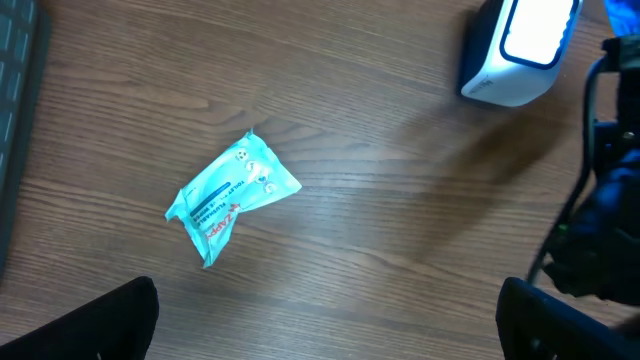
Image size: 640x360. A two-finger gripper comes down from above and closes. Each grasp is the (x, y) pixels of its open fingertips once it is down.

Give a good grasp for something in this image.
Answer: [[200, 163], [251, 222]]

